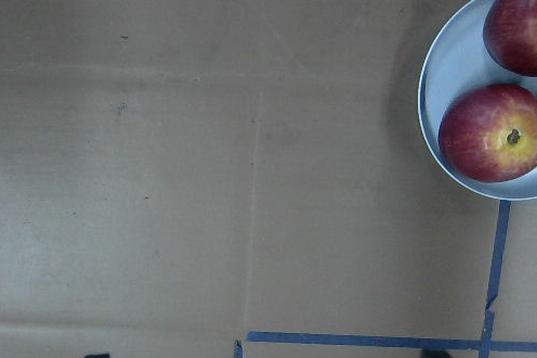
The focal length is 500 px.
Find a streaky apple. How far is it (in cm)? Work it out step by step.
Pixel: (494, 136)
Opposite edges: (494, 84), (494, 181)
Size in pixels = 181 - 84 = 97 px
True size: about 7.7 cm
Distance from the camera = focal length * true size / size in pixels = 500 * 7.7 / 97 = 39.7 cm
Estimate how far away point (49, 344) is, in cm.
47.5
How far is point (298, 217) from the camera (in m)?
0.460
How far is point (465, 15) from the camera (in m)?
0.422
